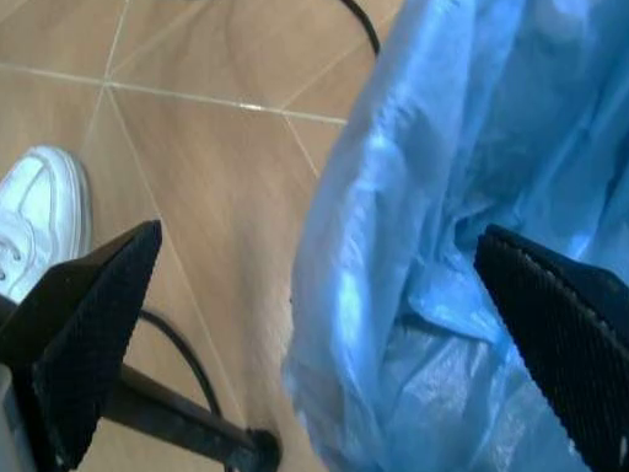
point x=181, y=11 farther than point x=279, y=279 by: 6.7 cm
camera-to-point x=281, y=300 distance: 32.7 cm
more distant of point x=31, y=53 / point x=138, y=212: point x=31, y=53
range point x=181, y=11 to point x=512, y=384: 39.1 cm
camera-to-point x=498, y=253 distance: 11.4 cm
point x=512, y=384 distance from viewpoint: 29.9 cm
